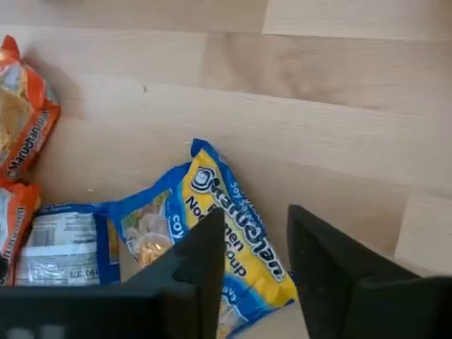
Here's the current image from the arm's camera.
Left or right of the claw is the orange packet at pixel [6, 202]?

Left

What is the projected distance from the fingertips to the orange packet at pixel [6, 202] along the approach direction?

155 millimeters

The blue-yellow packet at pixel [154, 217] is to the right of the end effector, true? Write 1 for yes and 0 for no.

0

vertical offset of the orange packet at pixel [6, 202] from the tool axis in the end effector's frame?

Down by 71 millimeters

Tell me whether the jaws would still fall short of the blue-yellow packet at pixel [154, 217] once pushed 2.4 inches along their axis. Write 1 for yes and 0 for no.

1

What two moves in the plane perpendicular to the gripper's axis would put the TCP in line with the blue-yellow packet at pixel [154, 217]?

Left by 66 millimeters and down by 59 millimeters

